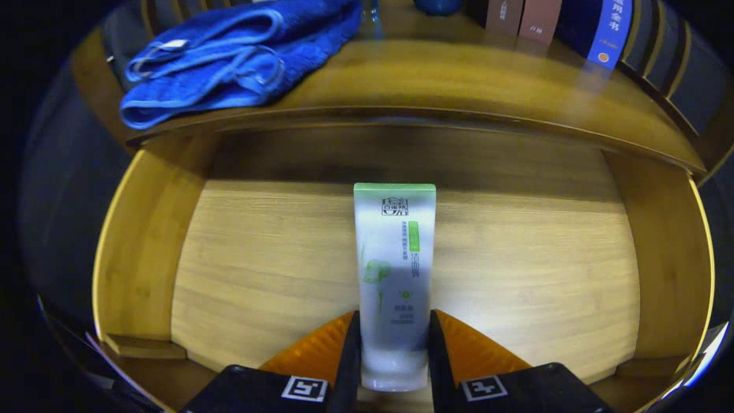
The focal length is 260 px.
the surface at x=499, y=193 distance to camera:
0.21 m
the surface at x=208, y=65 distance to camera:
0.11 m
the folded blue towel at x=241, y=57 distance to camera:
0.11 m
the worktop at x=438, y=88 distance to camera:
0.12 m
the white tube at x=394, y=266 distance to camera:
0.12 m
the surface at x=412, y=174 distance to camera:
0.23 m
